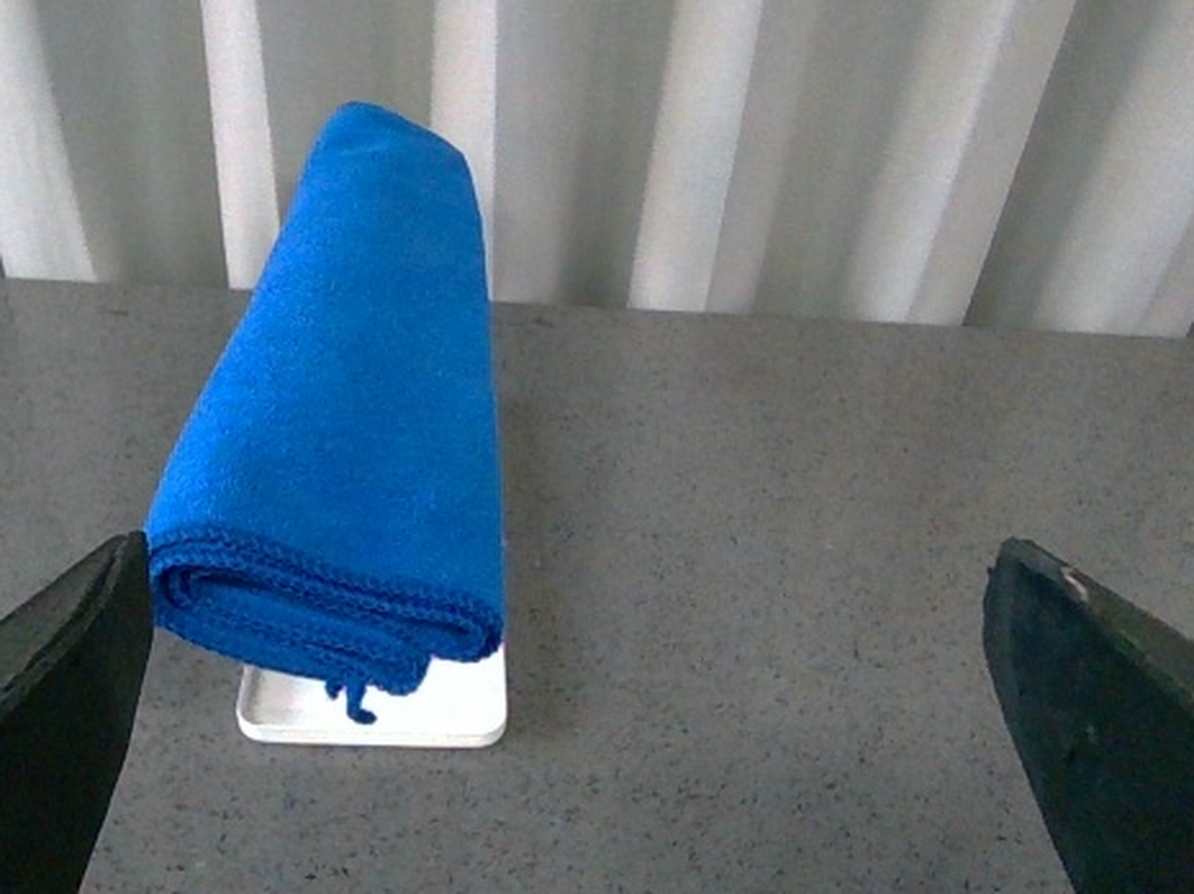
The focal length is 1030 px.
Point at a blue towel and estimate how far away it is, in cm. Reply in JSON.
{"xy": [327, 507], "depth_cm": 29.9}
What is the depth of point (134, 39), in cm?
65.8
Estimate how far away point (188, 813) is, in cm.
37.3
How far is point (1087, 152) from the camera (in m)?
0.681
